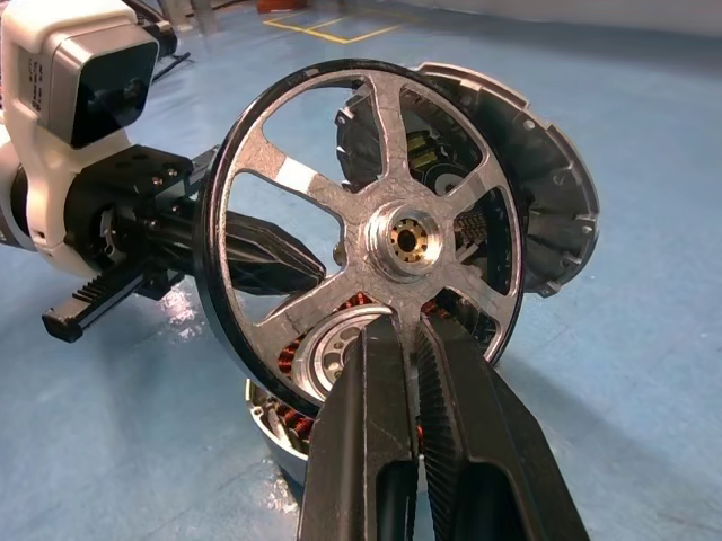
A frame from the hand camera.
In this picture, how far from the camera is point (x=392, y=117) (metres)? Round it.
~0.10 metres.
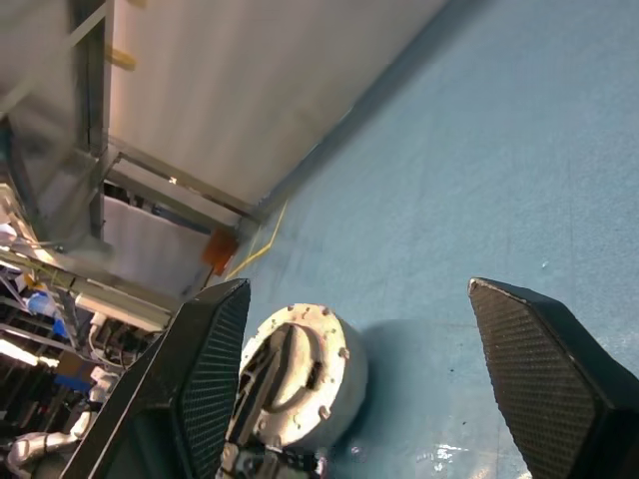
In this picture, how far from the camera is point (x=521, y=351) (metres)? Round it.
~0.08 metres.
